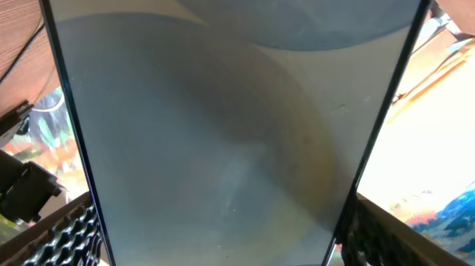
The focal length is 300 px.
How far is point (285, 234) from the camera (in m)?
0.09
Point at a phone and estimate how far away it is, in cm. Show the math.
Pixel: (229, 121)
Endpoints: (68, 103), (382, 103)
Size in the image = 382 - 68 = 314 px
Actual size ≈ 7.4 cm
Distance = focal length × actual size / size in the image = 300 × 7.4 / 314 = 7.1 cm
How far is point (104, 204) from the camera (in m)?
0.09
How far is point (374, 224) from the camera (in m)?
0.07
